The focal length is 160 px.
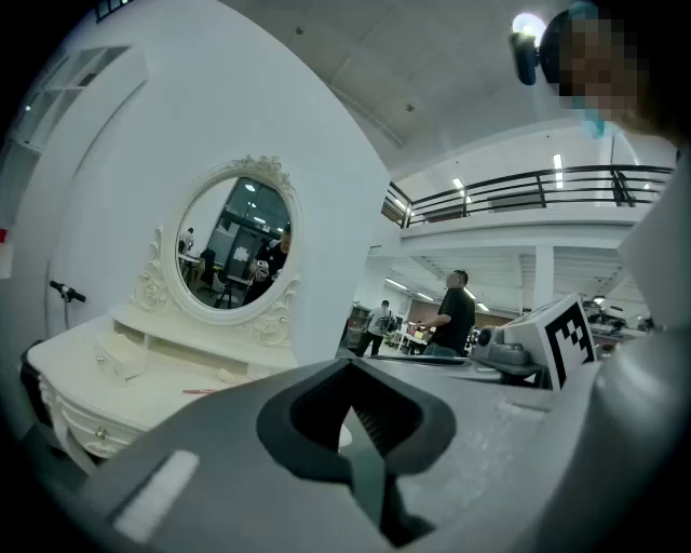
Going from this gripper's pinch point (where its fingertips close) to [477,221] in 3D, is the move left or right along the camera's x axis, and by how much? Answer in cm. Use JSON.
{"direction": "right", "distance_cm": 181.9}

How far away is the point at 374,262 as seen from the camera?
13.568 feet

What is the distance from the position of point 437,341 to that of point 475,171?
451.2 centimetres

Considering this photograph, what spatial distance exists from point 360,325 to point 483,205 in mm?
4068

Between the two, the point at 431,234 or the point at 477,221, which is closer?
the point at 477,221

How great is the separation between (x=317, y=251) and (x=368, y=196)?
452 millimetres

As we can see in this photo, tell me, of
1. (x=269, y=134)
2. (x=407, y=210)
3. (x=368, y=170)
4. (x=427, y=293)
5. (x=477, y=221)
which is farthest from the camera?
(x=427, y=293)

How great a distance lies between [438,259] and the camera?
3296 mm

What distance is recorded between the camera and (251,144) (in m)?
0.508

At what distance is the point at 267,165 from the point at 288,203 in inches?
7.09

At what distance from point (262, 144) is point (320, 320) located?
2.808 ft

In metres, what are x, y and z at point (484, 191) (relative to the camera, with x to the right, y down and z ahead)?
(2.332, -1.476, 2.104)

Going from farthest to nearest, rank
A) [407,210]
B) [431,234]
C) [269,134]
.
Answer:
[407,210] > [431,234] > [269,134]

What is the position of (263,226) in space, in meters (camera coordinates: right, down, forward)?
(-0.348, -0.216, 0.620)

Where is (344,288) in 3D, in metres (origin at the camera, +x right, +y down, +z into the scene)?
(-0.013, 0.058, 0.856)

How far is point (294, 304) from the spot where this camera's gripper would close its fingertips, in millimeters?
651

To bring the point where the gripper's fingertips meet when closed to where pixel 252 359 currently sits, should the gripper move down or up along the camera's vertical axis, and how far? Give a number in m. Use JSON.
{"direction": "down", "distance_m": 0.231}

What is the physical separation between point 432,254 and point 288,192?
2954mm

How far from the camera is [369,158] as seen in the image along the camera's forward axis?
0.850 metres

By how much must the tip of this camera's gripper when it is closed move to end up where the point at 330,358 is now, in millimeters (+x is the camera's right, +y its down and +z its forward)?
(-100, 393, 742)

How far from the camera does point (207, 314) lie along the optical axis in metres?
0.494

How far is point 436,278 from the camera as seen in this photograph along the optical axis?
3912mm

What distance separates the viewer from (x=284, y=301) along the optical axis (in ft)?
2.128

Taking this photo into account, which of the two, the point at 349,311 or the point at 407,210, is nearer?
the point at 349,311

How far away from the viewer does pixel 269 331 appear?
605mm

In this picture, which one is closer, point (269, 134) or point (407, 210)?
point (269, 134)

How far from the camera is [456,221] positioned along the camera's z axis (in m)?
2.191
